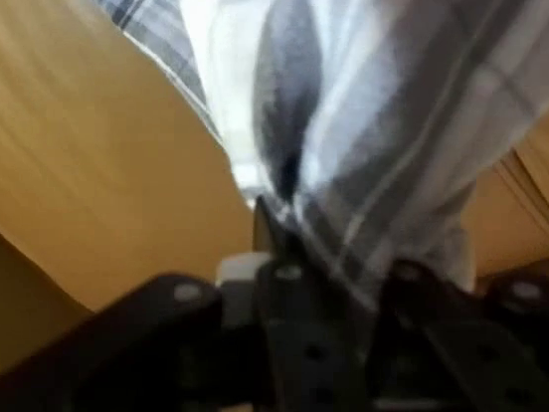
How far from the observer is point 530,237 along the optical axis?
0.57 meters

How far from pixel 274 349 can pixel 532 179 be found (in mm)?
463

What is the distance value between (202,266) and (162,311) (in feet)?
2.02

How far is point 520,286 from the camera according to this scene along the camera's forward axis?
12.9 cm

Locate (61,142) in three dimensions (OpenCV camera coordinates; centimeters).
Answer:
(-20.5, -6.0, 67.8)

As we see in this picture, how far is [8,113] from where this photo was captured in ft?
2.24

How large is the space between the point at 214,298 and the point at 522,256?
0.51m

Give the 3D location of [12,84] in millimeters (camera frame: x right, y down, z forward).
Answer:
(-243, -113, 649)

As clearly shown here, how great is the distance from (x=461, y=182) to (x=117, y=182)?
0.58 meters

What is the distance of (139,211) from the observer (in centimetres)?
70.2

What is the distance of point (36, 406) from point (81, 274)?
78.1 centimetres

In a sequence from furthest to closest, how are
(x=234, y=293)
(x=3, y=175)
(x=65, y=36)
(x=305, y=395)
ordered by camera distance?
(x=3, y=175), (x=65, y=36), (x=234, y=293), (x=305, y=395)

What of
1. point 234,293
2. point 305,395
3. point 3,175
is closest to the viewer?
point 305,395

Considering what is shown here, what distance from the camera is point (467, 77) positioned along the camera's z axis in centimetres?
13.6

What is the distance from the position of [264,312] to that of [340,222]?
0.091 feet

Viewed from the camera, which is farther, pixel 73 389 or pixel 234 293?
pixel 234 293

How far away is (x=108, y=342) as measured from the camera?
0.11m

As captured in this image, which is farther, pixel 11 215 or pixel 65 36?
pixel 11 215

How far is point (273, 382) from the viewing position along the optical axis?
0.09 meters

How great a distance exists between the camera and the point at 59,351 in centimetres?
10.3

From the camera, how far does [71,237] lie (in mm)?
794

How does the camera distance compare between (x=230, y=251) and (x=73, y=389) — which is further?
(x=230, y=251)

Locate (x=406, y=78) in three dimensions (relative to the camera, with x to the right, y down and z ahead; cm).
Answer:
(2.3, -2.3, 13.2)
